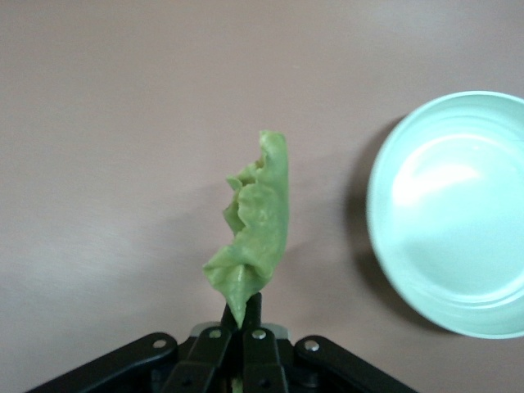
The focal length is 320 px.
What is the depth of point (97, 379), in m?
0.095
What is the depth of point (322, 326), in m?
0.263
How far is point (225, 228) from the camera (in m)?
0.266
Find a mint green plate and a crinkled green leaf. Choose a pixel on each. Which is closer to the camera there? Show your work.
Mint green plate: at (446, 188), depth ≈ 27.7 cm
Crinkled green leaf: at (239, 270), depth ≈ 12.2 cm
Depths: 12.2 < 27.7
Closer: crinkled green leaf
